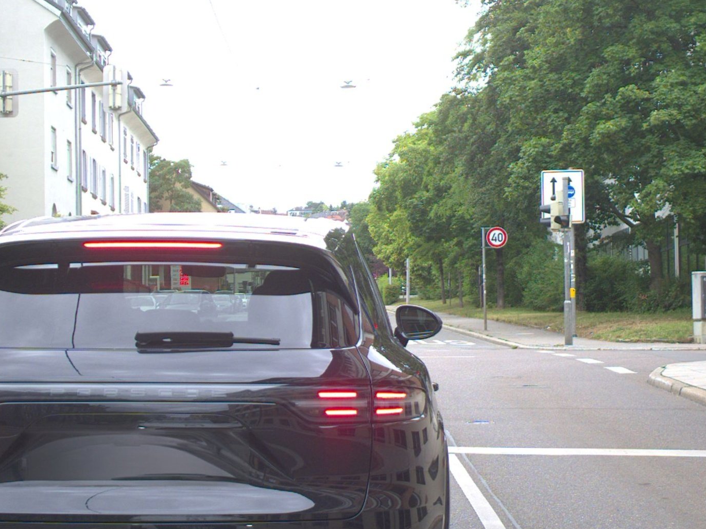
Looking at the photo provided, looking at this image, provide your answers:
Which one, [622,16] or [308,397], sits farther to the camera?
[622,16]

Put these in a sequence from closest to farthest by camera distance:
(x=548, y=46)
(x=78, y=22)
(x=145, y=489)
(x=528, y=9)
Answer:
(x=145, y=489) → (x=548, y=46) → (x=528, y=9) → (x=78, y=22)

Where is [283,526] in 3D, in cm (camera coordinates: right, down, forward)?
(-21, 77, 522)

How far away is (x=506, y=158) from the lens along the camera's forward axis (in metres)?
51.5

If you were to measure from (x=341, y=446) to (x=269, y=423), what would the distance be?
0.23 meters

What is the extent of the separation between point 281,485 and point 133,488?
0.46 meters

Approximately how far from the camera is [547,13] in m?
50.6

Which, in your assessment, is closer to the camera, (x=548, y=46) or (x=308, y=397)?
(x=308, y=397)

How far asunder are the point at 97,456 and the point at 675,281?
163 ft

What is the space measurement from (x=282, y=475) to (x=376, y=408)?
368 mm

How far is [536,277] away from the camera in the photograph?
72.7 meters

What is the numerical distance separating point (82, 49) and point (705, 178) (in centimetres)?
3692

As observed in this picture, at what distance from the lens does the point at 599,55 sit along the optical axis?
145ft

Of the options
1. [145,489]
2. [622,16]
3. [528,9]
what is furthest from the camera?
[528,9]

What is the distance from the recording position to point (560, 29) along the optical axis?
46.9m

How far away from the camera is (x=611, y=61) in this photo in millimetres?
43635

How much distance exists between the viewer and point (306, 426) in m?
5.42

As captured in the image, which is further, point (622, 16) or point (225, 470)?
point (622, 16)

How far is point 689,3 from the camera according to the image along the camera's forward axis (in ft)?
141

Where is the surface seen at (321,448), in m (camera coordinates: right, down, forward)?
(-0.10, 0.55, 5.33)

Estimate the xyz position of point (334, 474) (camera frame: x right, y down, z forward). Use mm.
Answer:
(-55, 631, 5326)

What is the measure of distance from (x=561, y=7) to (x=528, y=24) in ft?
3.58

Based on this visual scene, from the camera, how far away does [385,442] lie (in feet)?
17.7
